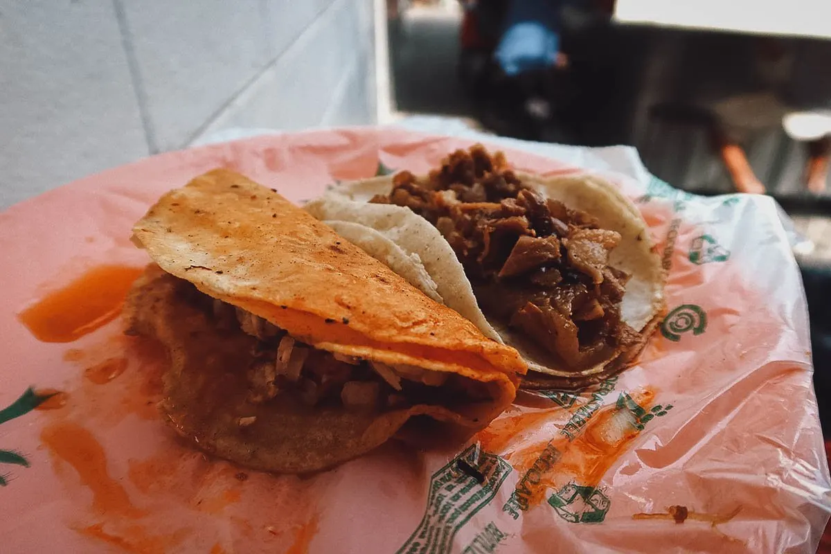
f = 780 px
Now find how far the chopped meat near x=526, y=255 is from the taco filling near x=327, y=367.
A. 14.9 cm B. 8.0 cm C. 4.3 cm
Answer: B
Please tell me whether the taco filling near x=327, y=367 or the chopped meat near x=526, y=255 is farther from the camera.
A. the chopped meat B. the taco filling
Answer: A
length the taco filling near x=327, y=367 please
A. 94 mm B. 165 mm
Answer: A
